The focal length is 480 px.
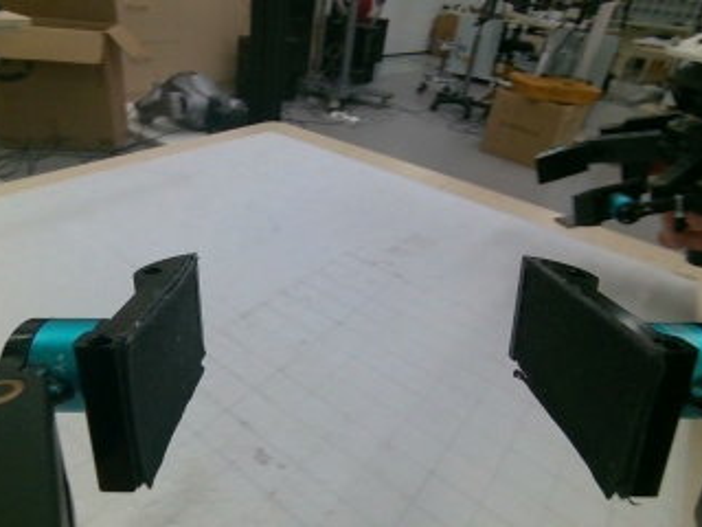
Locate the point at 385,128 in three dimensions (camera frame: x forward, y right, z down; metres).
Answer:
(3.025, 0.207, -0.850)

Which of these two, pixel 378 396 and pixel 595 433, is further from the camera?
pixel 378 396

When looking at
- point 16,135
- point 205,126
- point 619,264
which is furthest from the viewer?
point 205,126

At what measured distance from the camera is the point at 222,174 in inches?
19.40

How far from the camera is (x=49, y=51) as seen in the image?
1800mm

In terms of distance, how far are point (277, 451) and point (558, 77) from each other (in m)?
3.16

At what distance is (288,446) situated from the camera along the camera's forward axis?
0.23m

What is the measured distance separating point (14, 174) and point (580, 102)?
273.0cm

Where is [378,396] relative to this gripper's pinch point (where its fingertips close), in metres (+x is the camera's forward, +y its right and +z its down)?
(0.148, 0.014, 0.065)

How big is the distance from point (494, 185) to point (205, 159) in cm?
211.0

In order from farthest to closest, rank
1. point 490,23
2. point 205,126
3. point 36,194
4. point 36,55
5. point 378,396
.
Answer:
point 490,23 > point 205,126 > point 36,55 > point 36,194 > point 378,396

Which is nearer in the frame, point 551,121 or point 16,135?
point 16,135

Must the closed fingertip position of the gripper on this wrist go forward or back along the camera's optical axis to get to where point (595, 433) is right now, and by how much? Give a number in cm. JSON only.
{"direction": "back", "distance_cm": 3.4}

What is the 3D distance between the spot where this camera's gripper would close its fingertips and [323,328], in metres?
0.19

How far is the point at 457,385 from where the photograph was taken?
0.28 meters

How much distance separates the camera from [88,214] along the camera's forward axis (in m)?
0.38

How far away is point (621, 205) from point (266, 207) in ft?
0.95

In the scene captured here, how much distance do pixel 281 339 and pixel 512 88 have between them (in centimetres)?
279.2

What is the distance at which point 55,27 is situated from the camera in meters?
1.95

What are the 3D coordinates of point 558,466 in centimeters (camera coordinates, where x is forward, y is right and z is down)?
(24.2, 10.1, 10.0)

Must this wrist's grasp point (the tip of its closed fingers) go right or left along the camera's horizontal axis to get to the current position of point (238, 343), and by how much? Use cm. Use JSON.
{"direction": "left", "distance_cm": 6.8}

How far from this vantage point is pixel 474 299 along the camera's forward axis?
359 millimetres

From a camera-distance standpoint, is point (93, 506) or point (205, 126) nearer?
point (93, 506)

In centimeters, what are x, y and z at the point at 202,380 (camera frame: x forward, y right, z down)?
(25.0, -8.0, 6.3)

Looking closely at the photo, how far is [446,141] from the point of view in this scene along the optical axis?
2.99m

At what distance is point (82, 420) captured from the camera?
0.712ft

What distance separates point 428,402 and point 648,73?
16.447 ft
